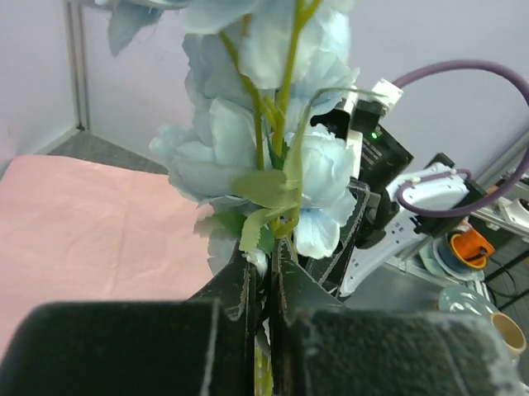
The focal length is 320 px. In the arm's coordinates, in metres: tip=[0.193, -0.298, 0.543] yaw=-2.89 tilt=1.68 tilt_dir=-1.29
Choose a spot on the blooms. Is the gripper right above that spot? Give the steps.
Blooms: at (248, 140)
Going straight down, the gripper lands: below the image
Gap right in the image ≈ -0.017 m
Gap up in the image ≈ 0.025 m
Image right, in the arm's axes = (cos(yaw), sin(yaw)) = (cos(-2.89), sin(-2.89)) = (-0.969, -0.249)
Image up, in the arm's axes = (-sin(yaw), cos(yaw)) = (0.249, -0.969)
Move = gap right × image right + gap up × image up = -0.017 × (-0.969, -0.249) + 0.025 × (0.249, -0.969) = (0.023, -0.020) m
Target = tip + move = (0.193, -0.298) + (0.023, -0.020) = (0.216, -0.318) m
Length of the move = √(0.023² + (-0.020)²) = 0.030 m
Lined up (within 0.02 m)? 0.030 ≥ 0.02, so no
